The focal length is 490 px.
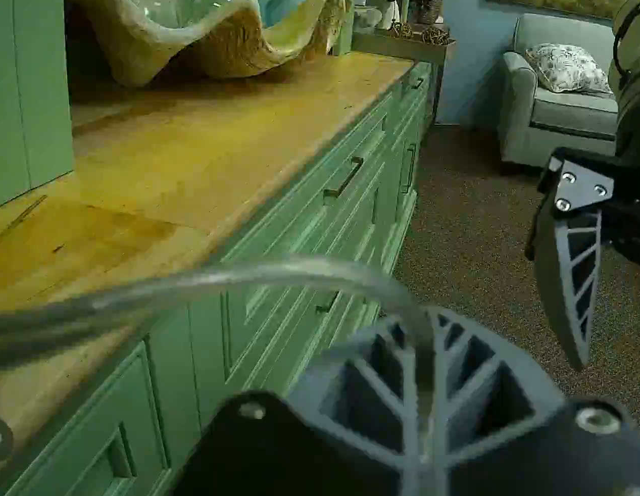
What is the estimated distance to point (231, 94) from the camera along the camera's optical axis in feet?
2.344

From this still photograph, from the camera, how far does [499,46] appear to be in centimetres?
304.9

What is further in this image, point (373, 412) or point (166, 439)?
point (166, 439)

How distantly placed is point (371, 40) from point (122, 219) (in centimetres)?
101.6

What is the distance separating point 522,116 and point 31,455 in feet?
8.628

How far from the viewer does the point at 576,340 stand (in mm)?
168

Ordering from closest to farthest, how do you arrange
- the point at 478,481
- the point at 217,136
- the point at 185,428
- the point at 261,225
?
the point at 478,481, the point at 185,428, the point at 261,225, the point at 217,136

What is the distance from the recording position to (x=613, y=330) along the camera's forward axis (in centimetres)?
146.1

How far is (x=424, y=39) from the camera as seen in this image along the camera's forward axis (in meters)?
1.206

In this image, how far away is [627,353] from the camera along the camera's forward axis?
1366 millimetres

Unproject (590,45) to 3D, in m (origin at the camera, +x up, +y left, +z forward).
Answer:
(1.269, -1.685, 2.703)

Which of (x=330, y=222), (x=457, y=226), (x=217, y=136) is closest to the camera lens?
(x=217, y=136)

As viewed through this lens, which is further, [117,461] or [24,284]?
[117,461]

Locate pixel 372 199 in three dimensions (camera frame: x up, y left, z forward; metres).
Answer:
(0.107, -0.115, 1.136)

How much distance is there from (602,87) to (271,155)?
8.564 ft

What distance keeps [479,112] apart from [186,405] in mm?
3288

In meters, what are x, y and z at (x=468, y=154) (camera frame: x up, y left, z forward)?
(0.555, -0.893, 2.892)

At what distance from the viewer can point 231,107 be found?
64.9 centimetres

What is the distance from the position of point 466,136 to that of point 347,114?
279.4 centimetres

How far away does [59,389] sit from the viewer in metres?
0.238

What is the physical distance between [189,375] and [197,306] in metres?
0.060

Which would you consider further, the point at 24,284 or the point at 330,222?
the point at 330,222

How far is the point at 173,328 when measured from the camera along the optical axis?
0.383m
